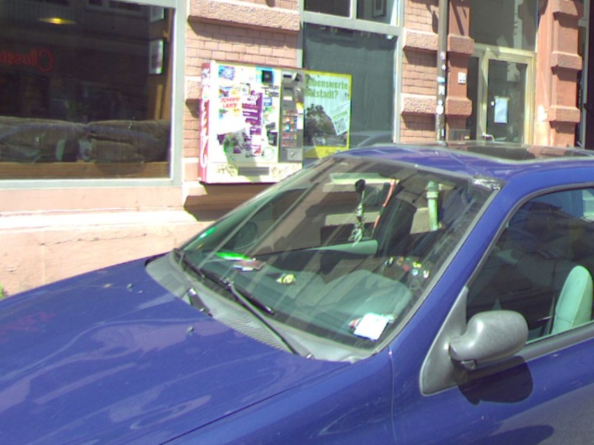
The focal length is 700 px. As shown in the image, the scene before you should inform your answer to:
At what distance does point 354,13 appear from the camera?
7.75m

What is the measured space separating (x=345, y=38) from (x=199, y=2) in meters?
1.59

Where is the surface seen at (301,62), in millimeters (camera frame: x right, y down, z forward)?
(46, -1515, 6867)

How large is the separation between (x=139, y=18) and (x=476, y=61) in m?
5.34

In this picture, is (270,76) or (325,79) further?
(325,79)

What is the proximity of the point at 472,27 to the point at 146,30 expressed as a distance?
5.43 m

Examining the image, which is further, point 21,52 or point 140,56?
point 21,52

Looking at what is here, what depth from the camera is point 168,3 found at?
6.08 m

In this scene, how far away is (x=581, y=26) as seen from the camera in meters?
9.84

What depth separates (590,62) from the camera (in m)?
9.72

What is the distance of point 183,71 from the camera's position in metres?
6.07

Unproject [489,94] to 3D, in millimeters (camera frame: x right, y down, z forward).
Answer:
(2740, -1741, 9553)

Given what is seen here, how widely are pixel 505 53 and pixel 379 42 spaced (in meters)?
2.11

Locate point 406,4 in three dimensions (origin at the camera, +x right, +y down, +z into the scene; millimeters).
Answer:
(1186, -2294, 7382)

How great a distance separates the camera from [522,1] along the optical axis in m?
8.87

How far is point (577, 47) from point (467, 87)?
2.93 meters

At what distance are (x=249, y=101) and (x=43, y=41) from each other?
232 inches

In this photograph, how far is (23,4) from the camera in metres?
8.53

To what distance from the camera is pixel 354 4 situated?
7724 millimetres

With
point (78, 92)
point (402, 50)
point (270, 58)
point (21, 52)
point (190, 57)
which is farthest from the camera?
point (21, 52)

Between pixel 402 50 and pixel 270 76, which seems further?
pixel 402 50

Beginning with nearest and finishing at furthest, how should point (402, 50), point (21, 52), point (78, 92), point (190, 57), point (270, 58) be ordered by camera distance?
point (190, 57), point (270, 58), point (402, 50), point (78, 92), point (21, 52)

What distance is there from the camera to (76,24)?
36.1 ft
